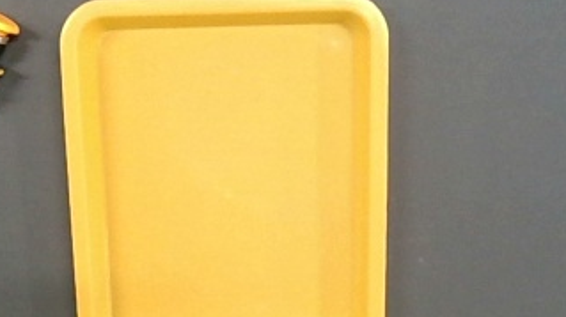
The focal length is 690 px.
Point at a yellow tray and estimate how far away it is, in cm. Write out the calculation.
Location: (226, 188)
Opposite edges: (69, 192), (387, 188)
Apparent size = √((387 - 69)² + (192 - 188)²) = 318 px
Real size ≈ 26.6 cm
Distance from the camera = focal length · real size / apparent size = 690 · 26.6 / 318 = 57.7 cm
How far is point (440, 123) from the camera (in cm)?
58.8
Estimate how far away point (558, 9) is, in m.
0.568
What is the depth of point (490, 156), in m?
0.591
